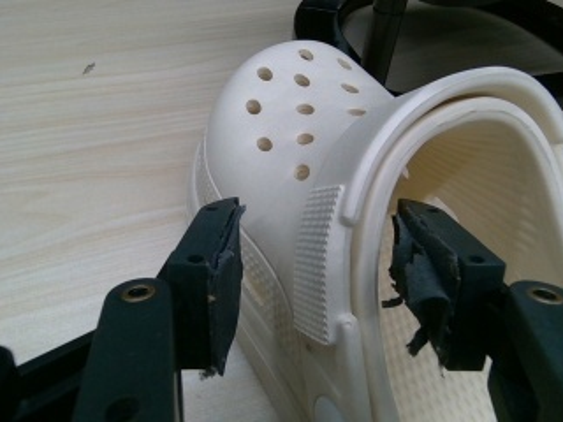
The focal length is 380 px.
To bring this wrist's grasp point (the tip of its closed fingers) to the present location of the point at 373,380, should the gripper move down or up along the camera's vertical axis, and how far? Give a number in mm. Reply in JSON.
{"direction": "down", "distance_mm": 28}

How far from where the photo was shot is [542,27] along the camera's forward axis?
342 millimetres

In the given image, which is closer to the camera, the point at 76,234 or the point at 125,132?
the point at 76,234

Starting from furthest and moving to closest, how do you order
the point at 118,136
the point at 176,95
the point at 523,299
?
the point at 176,95
the point at 118,136
the point at 523,299

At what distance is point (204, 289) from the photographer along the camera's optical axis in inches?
2.87

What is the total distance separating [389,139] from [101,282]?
15.2 cm

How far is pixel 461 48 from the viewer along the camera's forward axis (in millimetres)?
326

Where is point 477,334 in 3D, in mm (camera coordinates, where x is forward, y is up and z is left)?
(71, -23, -37)

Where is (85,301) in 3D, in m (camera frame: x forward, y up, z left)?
(0.172, -0.041, 0.088)

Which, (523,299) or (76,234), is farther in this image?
(76,234)

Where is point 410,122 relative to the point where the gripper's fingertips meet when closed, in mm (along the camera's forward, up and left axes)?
(-30, 27, -17)

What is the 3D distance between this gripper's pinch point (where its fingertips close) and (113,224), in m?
0.130

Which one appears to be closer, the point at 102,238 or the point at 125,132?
the point at 102,238

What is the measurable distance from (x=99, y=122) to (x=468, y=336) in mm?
249

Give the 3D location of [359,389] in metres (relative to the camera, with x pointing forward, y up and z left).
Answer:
(0.079, -0.037, -0.016)

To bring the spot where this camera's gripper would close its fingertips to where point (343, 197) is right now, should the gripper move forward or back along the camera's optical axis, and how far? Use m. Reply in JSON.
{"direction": "back", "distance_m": 0.036}

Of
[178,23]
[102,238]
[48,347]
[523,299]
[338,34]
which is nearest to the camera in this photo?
[523,299]

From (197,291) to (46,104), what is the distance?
0.819 ft

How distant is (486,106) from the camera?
4.06 inches

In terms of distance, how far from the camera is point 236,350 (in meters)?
0.160

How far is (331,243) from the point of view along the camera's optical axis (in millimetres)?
78

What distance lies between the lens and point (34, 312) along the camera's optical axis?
0.168m

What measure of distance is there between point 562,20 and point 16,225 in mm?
453

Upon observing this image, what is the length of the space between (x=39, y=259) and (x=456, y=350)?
18.7cm

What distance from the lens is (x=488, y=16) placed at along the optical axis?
0.368m

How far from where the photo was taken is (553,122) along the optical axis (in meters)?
0.108

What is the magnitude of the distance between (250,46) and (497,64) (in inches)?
8.07
